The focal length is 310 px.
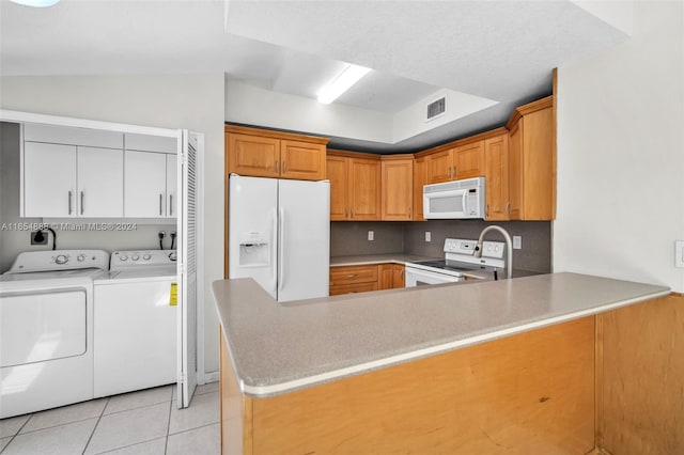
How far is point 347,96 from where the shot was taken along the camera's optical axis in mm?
3061

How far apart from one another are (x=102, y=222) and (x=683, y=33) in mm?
3838

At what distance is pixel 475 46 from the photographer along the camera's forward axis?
156 centimetres

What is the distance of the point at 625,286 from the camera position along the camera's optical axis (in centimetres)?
134

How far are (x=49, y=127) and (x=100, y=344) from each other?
5.49 ft

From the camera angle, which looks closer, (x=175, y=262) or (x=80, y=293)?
(x=80, y=293)

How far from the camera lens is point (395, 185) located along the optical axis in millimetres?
3832

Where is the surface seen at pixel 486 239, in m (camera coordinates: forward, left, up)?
(3.29, -1.55, -0.13)

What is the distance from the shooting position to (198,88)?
2.52 meters

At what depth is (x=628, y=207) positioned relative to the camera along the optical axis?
1.45 meters

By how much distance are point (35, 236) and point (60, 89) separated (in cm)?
120

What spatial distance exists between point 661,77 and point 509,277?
112cm

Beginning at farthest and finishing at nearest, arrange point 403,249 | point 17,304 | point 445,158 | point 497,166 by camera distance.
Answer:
point 403,249, point 445,158, point 497,166, point 17,304

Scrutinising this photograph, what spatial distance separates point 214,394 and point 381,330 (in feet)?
7.11

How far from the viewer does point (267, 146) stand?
9.52ft

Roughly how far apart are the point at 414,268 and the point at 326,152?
5.29 feet

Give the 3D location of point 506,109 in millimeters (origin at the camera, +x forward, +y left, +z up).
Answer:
(2525, -1350, 972)

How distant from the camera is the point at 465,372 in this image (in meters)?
1.06

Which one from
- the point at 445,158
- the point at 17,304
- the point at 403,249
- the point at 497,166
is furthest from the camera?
the point at 403,249

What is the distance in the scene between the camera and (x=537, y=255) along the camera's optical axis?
112 inches

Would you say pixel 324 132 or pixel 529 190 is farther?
pixel 324 132

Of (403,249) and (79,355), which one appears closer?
(79,355)

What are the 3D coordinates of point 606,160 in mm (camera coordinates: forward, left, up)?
(1535, -1323, 334)
